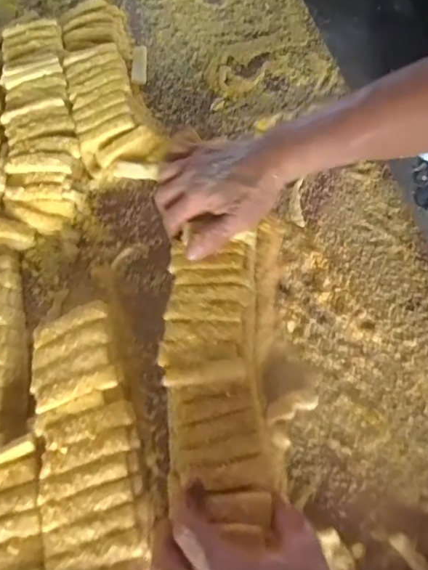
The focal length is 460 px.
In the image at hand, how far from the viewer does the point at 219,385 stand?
391 mm

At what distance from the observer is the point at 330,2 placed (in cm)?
160.5

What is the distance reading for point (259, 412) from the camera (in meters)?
0.413

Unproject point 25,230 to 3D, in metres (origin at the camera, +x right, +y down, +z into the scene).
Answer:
(-0.194, -0.059, 0.481)

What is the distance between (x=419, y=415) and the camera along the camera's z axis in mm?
412

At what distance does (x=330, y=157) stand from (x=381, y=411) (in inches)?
8.93

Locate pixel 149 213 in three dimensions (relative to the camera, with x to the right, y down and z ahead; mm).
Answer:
(-70, -80, 499)

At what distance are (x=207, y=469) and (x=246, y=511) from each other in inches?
1.55

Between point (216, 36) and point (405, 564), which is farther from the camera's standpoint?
point (216, 36)

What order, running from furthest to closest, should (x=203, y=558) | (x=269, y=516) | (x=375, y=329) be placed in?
(x=375, y=329) → (x=269, y=516) → (x=203, y=558)

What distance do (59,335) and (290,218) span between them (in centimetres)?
25.1

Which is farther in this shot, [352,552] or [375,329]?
[375,329]

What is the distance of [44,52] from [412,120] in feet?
1.443

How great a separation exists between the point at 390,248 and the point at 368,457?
0.637 feet

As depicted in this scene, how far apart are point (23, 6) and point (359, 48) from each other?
4.128 feet

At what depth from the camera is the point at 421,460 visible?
1.317 ft

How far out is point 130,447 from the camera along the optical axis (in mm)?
394

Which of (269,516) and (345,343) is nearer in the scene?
(269,516)

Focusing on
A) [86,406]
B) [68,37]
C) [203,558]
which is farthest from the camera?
[68,37]

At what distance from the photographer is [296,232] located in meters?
0.476

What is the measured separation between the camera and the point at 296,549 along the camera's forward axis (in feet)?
1.071

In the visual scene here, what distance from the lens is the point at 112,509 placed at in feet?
1.225

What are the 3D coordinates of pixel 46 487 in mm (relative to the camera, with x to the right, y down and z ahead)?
(-124, 146, 383)
